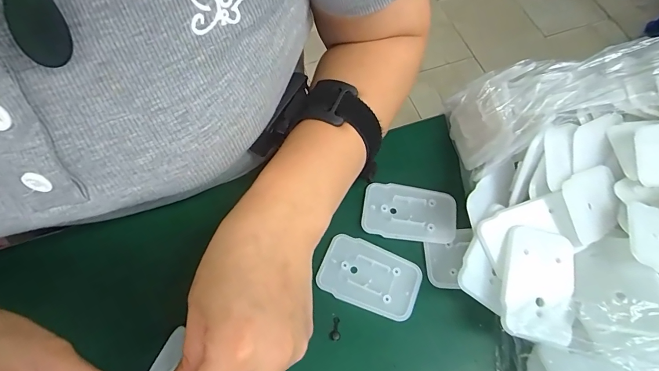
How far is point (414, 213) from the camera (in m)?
0.277
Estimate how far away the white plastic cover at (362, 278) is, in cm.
26.0
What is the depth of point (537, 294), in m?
0.222
